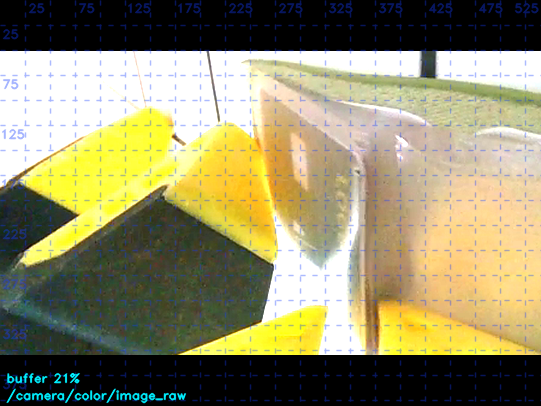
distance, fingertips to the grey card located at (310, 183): 0.04 m
